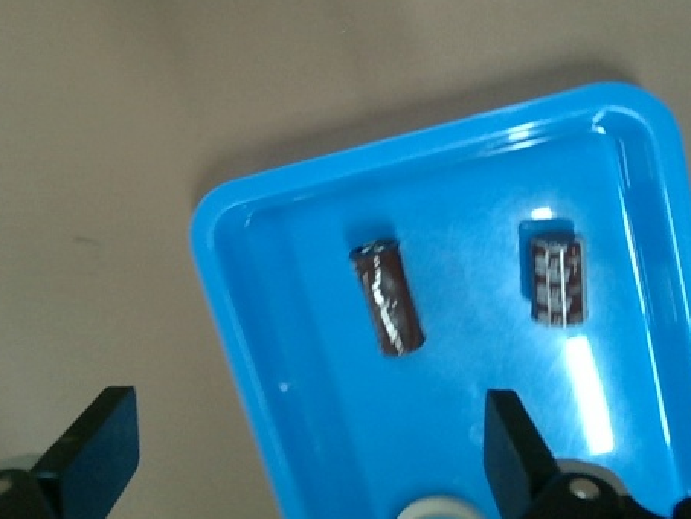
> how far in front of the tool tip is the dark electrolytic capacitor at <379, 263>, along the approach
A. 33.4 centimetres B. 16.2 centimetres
B
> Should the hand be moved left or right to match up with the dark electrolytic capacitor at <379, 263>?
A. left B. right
B
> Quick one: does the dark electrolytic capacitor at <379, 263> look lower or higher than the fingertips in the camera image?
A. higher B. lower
A
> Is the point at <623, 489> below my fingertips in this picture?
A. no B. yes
B
